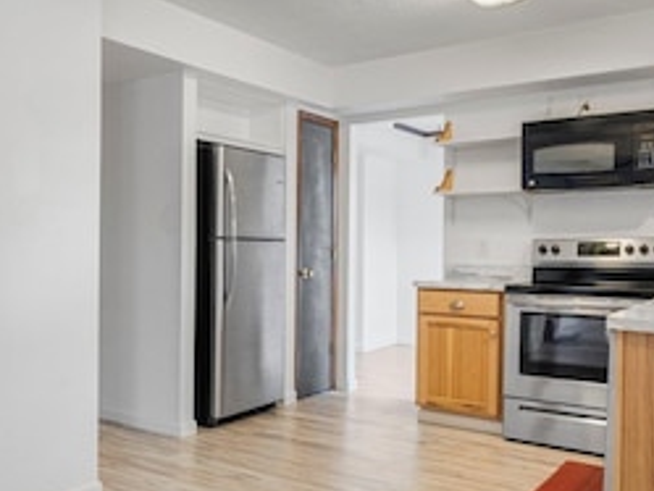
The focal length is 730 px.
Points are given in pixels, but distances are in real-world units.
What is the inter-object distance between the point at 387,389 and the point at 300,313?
44.5 inches

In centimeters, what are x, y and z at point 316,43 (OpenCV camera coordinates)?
(-11, -129, 477)

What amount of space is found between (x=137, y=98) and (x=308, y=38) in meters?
1.14

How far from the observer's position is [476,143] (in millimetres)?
5304

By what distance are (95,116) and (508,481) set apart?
2573 millimetres

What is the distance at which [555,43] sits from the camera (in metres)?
4.65

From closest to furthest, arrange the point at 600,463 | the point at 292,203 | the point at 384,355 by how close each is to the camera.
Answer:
the point at 600,463, the point at 292,203, the point at 384,355

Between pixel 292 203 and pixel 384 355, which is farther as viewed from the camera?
pixel 384 355

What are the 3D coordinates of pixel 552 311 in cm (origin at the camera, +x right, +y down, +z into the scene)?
(123, 38, 448)

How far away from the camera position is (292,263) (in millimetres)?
5084

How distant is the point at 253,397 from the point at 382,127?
430 centimetres

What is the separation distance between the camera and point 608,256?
4.95 meters

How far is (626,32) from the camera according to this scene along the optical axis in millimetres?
4474

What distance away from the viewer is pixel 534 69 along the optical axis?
4.71 metres

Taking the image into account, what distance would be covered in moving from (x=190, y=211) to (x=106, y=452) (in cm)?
143

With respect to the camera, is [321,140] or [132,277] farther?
[321,140]

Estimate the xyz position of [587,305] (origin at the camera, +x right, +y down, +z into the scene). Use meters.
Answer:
(1.38, 0.34, 4.38)

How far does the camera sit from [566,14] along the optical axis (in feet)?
14.5

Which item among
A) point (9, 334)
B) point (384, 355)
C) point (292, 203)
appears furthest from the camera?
point (384, 355)

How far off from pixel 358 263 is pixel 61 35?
4.65 meters

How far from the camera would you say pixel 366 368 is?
6955mm

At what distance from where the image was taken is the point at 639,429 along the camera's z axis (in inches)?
97.8
